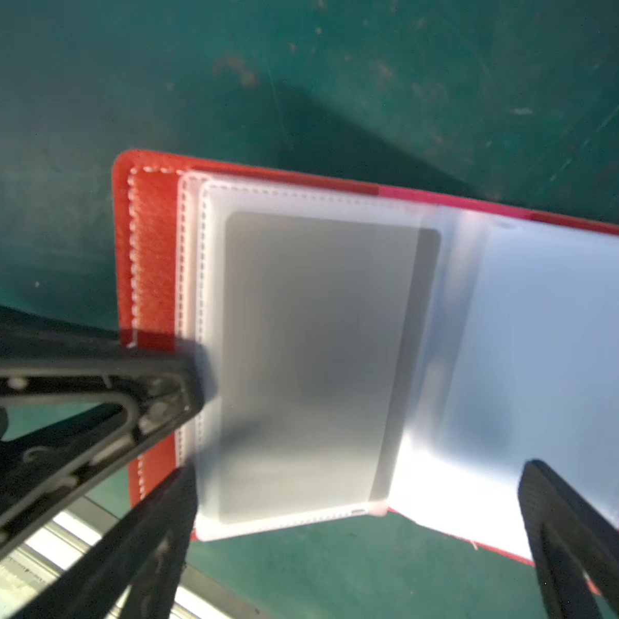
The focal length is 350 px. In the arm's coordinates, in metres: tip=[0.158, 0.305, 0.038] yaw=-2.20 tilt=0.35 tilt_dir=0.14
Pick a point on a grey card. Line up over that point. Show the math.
Grey card: pixel (322, 347)
Spot straight below the gripper: (352, 472)
Gap right in the picture: about -0.007 m
Gap up in the picture: about 0.038 m
Picture right, in the arm's axes = (cos(yaw), sin(yaw)) = (cos(-2.20), sin(-2.20)) = (-0.589, -0.808)
Picture up, in the arm's axes = (-sin(yaw), cos(yaw)) = (0.808, -0.589)
Move = gap right * picture right + gap up * picture up = -0.007 * (-0.589, -0.808) + 0.038 * (0.808, -0.589) = (0.035, -0.017) m
Target = tip + move = (0.158, 0.305) + (0.035, -0.017) = (0.193, 0.288) m
Distance to move = sqrt(0.035^2 + (-0.017)^2) = 0.039 m
Already lined up (within 0.02 m)? 0.039 >= 0.02, so no
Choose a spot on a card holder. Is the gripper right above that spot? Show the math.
Card holder: pixel (155, 241)
Spot straight below the gripper: (352, 472)
Gap right in the picture: about -0.042 m
Gap up in the picture: about 0.065 m
Picture right, in the arm's axes = (cos(yaw), sin(yaw)) = (cos(-2.20), sin(-2.20)) = (-0.589, -0.808)
Picture up, in the arm's axes = (-sin(yaw), cos(yaw)) = (0.808, -0.589)
Move = gap right * picture right + gap up * picture up = -0.042 * (-0.589, -0.808) + 0.065 * (0.808, -0.589) = (0.077, -0.004) m
Target = tip + move = (0.158, 0.305) + (0.077, -0.004) = (0.235, 0.301) m
Distance to move = sqrt(0.077^2 + (-0.004)^2) = 0.077 m
Lined up (within 0.02 m)? 0.077 >= 0.02, so no
